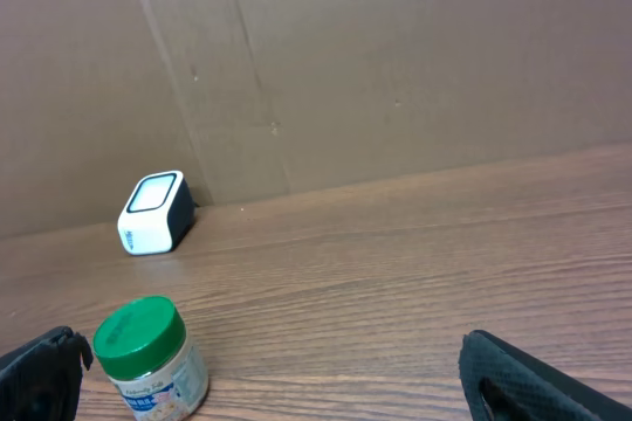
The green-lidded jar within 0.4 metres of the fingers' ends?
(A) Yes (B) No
A
